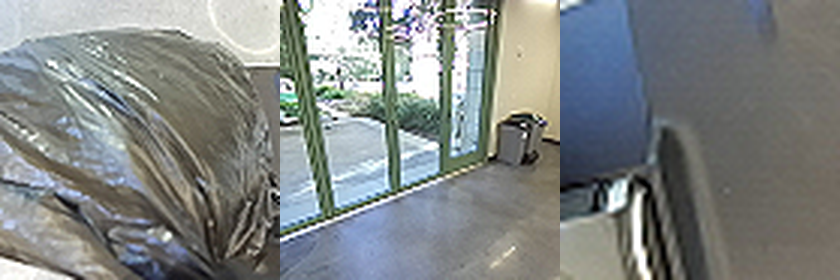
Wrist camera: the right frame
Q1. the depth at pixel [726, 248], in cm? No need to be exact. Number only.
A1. 40

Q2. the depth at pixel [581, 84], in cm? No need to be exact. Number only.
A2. 47

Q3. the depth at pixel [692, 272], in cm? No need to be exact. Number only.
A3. 40

